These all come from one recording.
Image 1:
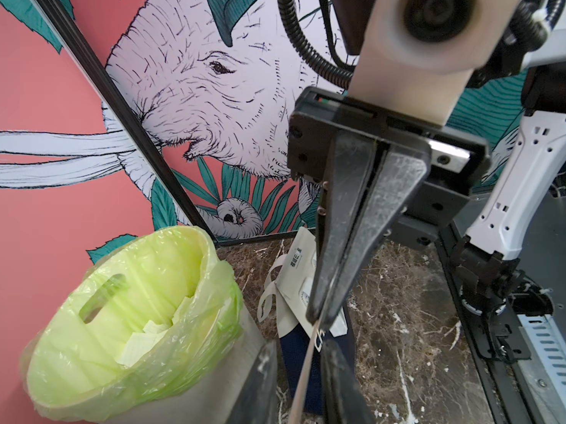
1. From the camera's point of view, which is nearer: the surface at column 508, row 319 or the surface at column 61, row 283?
The surface at column 508, row 319
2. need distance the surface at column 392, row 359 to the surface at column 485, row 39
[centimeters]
51.6 centimetres
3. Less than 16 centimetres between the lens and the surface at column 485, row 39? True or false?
True
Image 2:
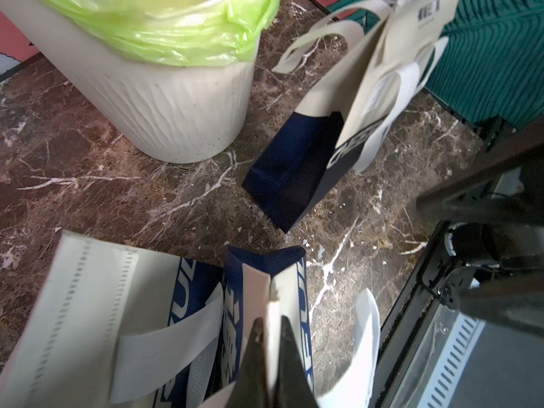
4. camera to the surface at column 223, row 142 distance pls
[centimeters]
36.3 centimetres
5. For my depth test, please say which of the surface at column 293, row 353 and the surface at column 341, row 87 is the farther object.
The surface at column 341, row 87
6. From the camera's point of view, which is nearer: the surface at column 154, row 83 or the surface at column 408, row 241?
The surface at column 154, row 83
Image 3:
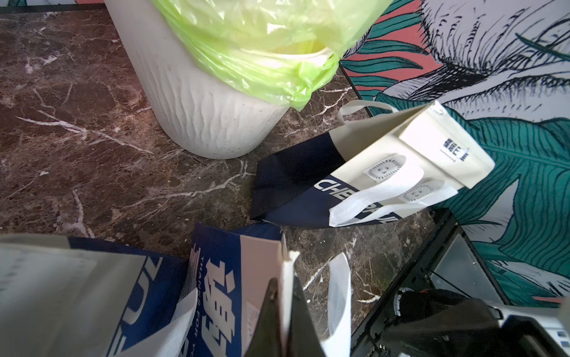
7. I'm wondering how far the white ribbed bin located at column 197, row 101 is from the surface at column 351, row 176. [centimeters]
16.7 centimetres
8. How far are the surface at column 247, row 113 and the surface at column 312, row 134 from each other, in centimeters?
26.4 centimetres
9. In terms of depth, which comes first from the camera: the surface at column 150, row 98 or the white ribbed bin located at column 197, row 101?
The white ribbed bin located at column 197, row 101
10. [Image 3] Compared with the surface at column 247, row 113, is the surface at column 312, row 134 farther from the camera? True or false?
True
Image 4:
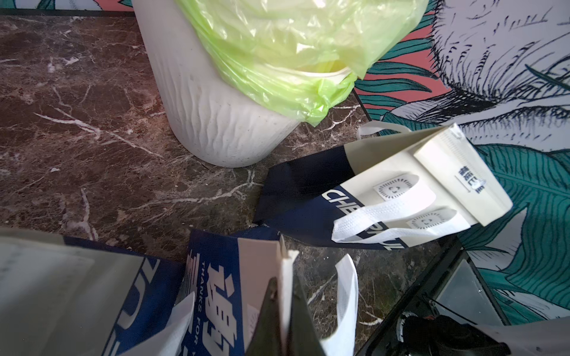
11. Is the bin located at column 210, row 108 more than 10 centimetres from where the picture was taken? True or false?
True
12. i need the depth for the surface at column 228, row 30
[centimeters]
11.8 centimetres
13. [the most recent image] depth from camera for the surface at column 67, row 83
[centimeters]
31.0 centimetres
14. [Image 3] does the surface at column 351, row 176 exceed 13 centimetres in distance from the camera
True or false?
True
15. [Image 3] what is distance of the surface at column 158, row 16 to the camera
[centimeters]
12.8 centimetres
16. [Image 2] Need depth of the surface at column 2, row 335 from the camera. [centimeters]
28.4 centimetres
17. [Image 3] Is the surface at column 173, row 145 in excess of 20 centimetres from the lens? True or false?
True
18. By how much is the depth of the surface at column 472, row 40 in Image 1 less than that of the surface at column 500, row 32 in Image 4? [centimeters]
30.6 centimetres
